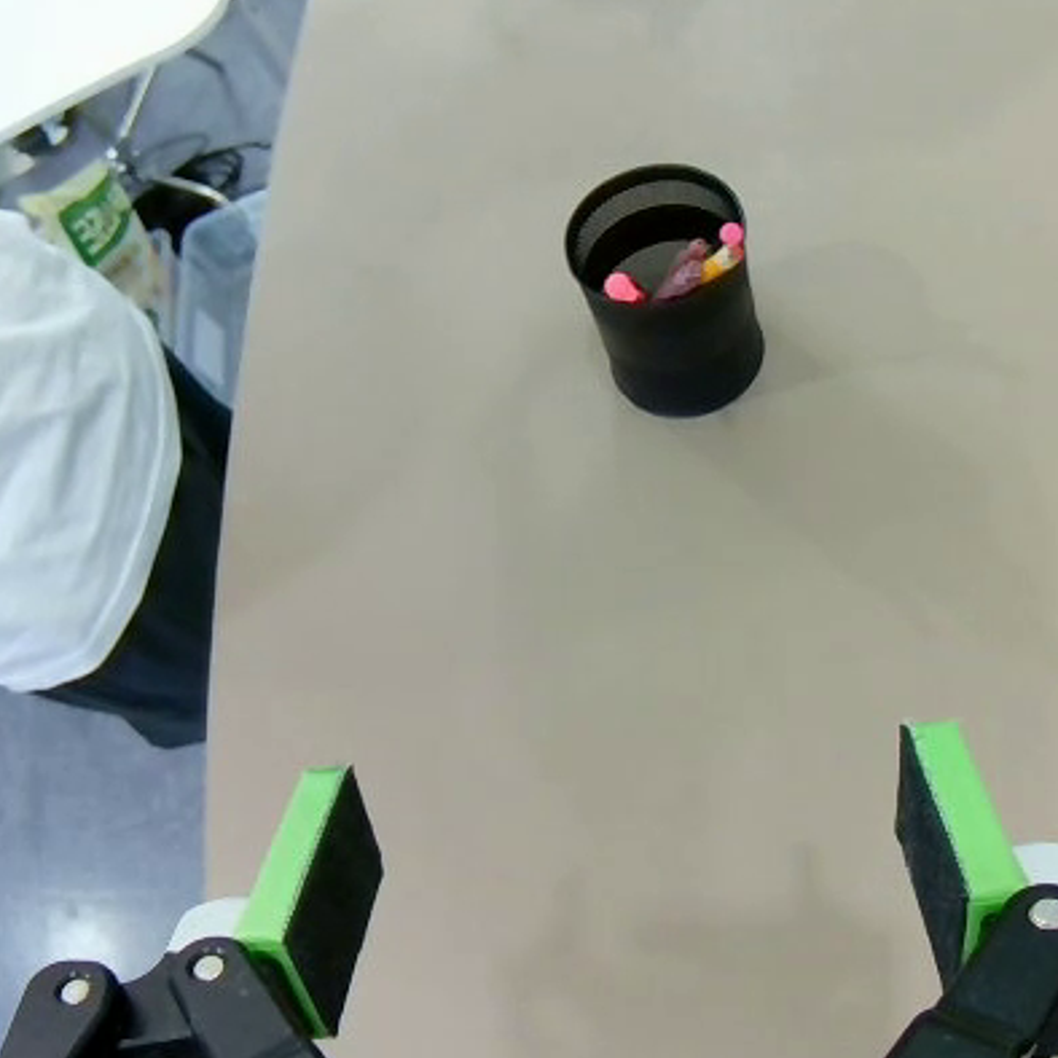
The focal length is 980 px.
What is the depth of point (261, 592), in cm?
51.0
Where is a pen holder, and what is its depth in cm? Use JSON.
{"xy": [683, 353], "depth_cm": 44.3}
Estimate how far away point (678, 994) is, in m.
0.384
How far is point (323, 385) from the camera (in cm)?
55.9
